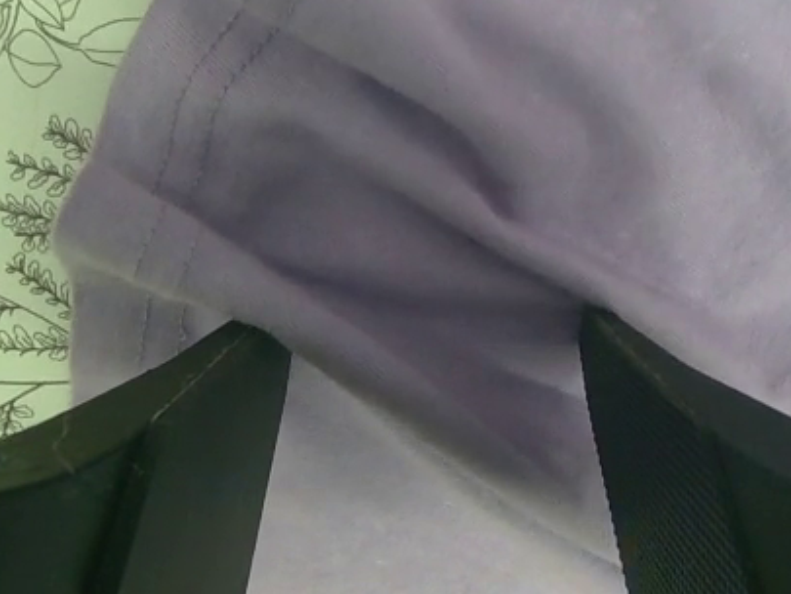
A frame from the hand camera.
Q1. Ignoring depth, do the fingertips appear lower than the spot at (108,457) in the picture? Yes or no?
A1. No

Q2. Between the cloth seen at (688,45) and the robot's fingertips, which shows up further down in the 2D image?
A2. The robot's fingertips

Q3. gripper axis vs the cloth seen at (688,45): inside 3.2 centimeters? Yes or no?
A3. No

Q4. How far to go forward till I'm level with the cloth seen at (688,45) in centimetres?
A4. 2.5 centimeters

